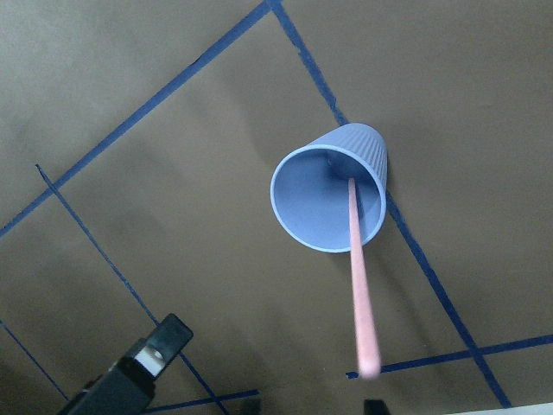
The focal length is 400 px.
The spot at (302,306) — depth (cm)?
47.5 centimetres
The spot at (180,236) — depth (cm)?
50.0 centimetres
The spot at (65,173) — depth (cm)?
52.6 centimetres
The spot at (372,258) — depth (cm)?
41.2 centimetres
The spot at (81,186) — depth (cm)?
52.5 centimetres
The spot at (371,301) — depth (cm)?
43.6 centimetres
